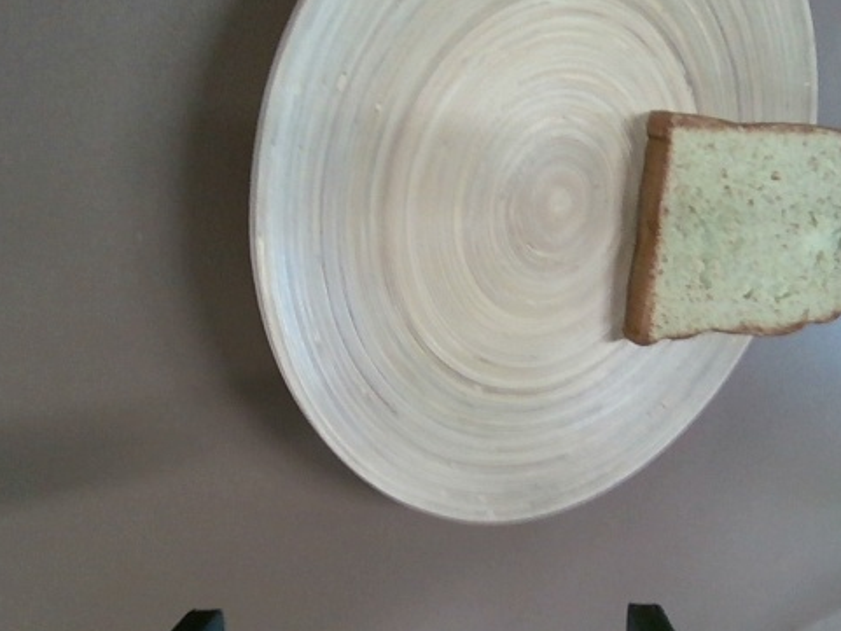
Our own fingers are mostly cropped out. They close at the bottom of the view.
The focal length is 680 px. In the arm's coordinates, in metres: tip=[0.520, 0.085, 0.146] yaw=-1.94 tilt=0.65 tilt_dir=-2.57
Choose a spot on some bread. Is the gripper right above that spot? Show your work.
Bread: pixel (764, 215)
Where the gripper would land: (253, 377)
Offset right in the image ≈ 0.258 m
Offset up in the image ≈ 0.041 m
Image right, in the arm's axes = (cos(yaw), sin(yaw)) = (cos(-1.94), sin(-1.94)) = (-0.361, -0.933)
Image up, in the arm's axes = (-sin(yaw), cos(yaw)) = (0.933, -0.361)
Move = offset right × image right + offset up × image up = 0.258 × (-0.361, -0.933) + 0.041 × (0.933, -0.361) = (-0.055, -0.256) m
Target = tip + move = (0.520, 0.085) + (-0.055, -0.256) = (0.465, -0.171) m
Length of the move = √((-0.055)² + (-0.256)²) = 0.262 m
Lined up (within 0.02 m)? 0.262 ≥ 0.02, so no
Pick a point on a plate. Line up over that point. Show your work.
Plate: pixel (464, 84)
Where the gripper would land: (253, 377)
Offset right in the image ≈ 0.098 m
Offset up in the image ≈ 0.110 m
Image right, in the arm's axes = (cos(yaw), sin(yaw)) = (cos(-1.94), sin(-1.94)) = (-0.361, -0.933)
Image up, in the arm's axes = (-sin(yaw), cos(yaw)) = (0.933, -0.361)
Move = offset right × image right + offset up × image up = 0.098 × (-0.361, -0.933) + 0.110 × (0.933, -0.361) = (0.067, -0.131) m
Target = tip + move = (0.520, 0.085) + (0.067, -0.131) = (0.587, -0.046) m
Length of the move = √(0.067² + (-0.131)²) = 0.147 m
Already lined up (within 0.02 m)? 0.147 ≥ 0.02, so no
